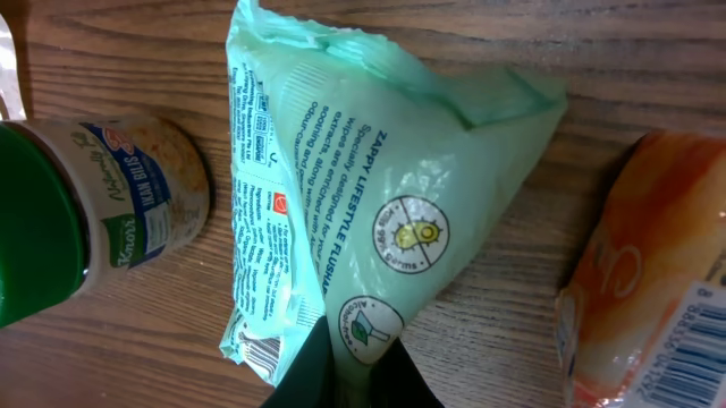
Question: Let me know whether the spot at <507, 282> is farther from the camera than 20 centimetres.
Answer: no

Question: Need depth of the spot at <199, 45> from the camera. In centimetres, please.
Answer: approx. 15.7 centimetres

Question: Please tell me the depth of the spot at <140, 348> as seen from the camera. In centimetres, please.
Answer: approx. 22.9 centimetres

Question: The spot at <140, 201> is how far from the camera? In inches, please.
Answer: approx. 5.3 inches

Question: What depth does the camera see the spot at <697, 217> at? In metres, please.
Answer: approx. 0.069 metres

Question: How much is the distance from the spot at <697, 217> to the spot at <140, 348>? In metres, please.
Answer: approx. 0.272 metres

